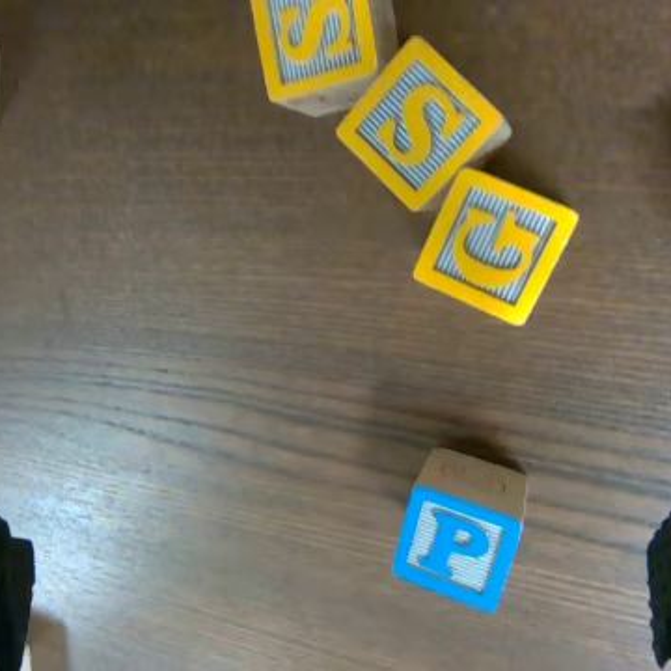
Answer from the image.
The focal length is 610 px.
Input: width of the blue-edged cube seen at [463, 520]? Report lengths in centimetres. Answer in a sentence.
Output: In reality, the blue-edged cube seen at [463, 520] is 2.9 centimeters wide.
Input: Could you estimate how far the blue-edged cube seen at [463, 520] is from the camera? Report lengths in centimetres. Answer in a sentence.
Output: In this image, the depth of the blue-edged cube seen at [463, 520] is roughly 16.2 centimeters.
